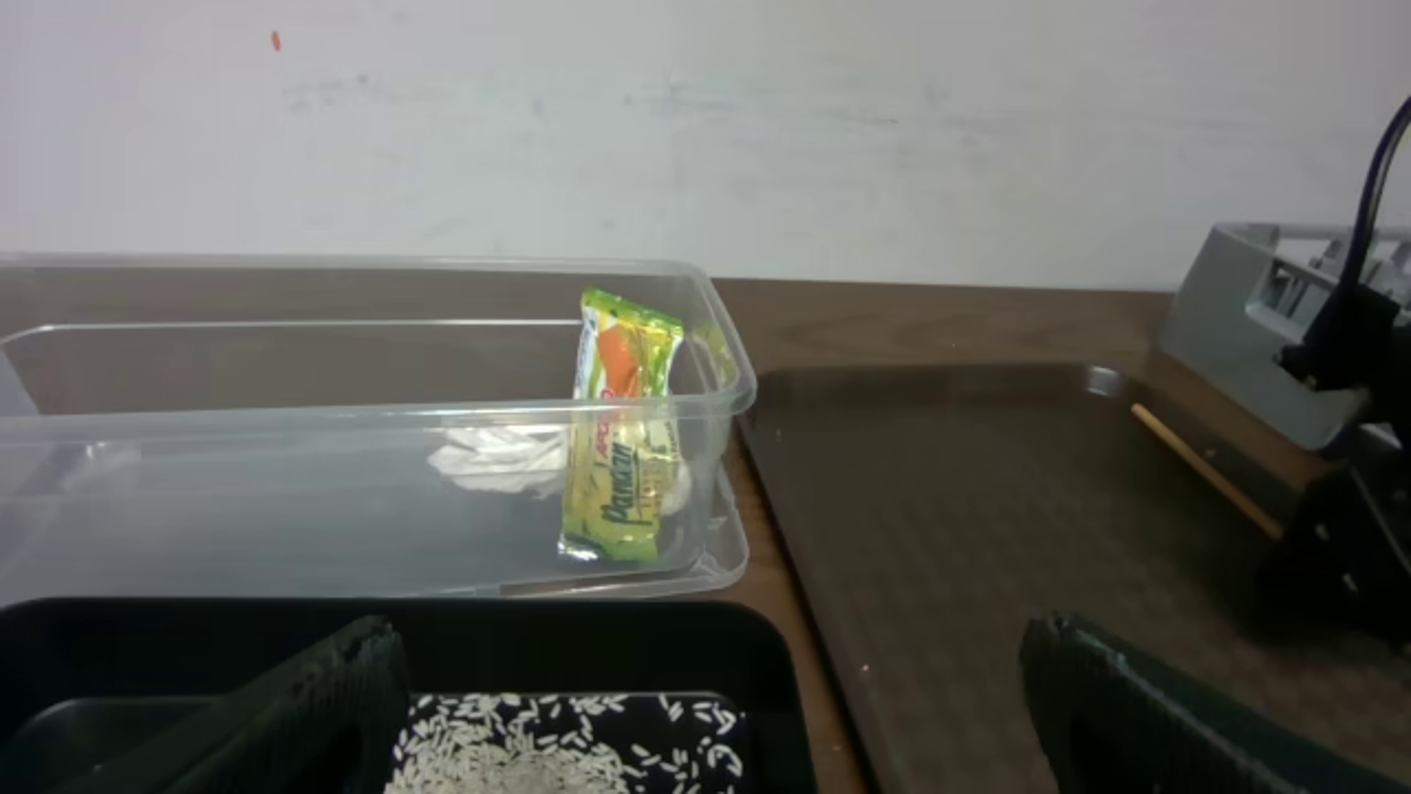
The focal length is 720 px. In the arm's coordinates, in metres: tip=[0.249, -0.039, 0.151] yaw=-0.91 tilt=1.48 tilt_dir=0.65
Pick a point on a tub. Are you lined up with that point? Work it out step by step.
Tub: at (263, 442)
Spot straight below the gripper: below the picture
Error right in the picture ≈ -0.140 m
Error up in the picture ≈ 0.129 m
Picture right, in the arm's axes = (cos(yaw), sin(yaw)) = (cos(-0.91), sin(-0.91)) = (0.614, -0.790)
Picture up, in the arm's axes = (-sin(yaw), cos(yaw)) = (0.790, 0.614)
Move = error right · picture right + error up · picture up = -0.140 · (0.614, -0.790) + 0.129 · (0.790, 0.614) = (0.016, 0.190) m
Target = tip + move = (0.249, -0.039) + (0.016, 0.190) = (0.265, 0.151) m
Length of the move = √(0.016² + 0.190²) = 0.191 m
Lined up (within 0.02 m)? 0.191 ≥ 0.02, so no
